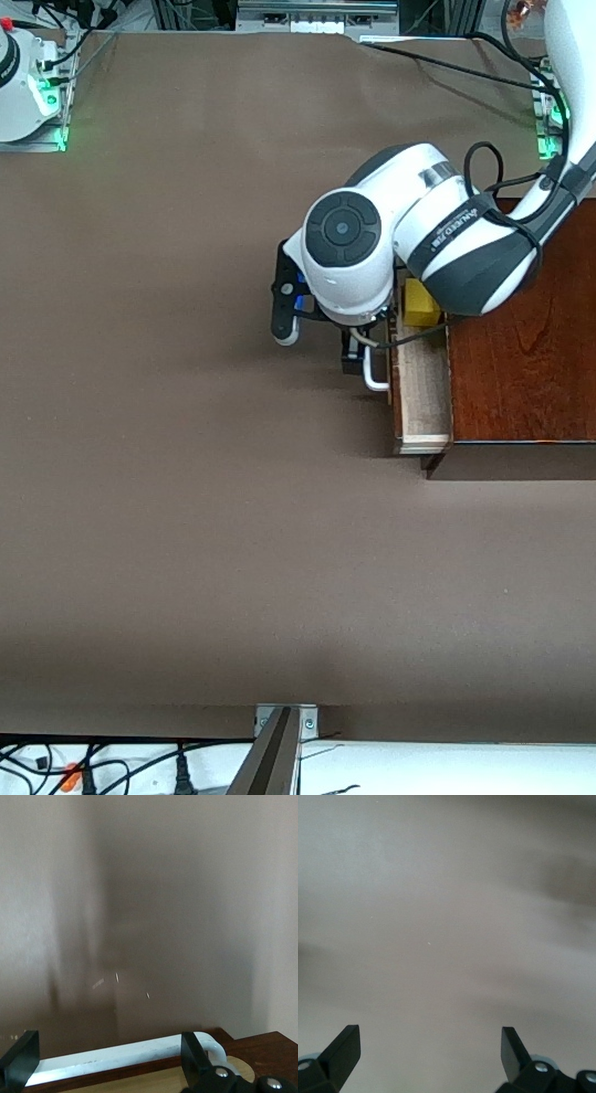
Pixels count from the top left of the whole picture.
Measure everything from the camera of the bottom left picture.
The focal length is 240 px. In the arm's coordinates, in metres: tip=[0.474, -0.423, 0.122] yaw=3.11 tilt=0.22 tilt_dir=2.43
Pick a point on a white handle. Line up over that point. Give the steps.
White handle: pixel (124, 1056)
Spot straight below the gripper: (111, 1037)
Error right in the picture ≈ 0.006 m
Error up in the picture ≈ -0.005 m
Picture right, in the arm's axes = (cos(yaw), sin(yaw)) = (cos(3.11), sin(3.11)) = (-1.000, 0.032)
Picture up, in the arm's axes = (-sin(yaw), cos(yaw)) = (-0.032, -1.000)
Move = error right × picture right + error up × picture up = 0.006 × (-1.000, 0.032) + (-0.005) × (-0.032, -1.000) = (-0.006, 0.005) m
Target = tip + move = (0.474, -0.423) + (-0.006, 0.005) = (0.468, -0.418) m
Distance to move = √((-0.006)² + 0.005²) = 0.008 m
Lined up to begin with (within 0.02 m)? 0.008 < 0.02, so yes
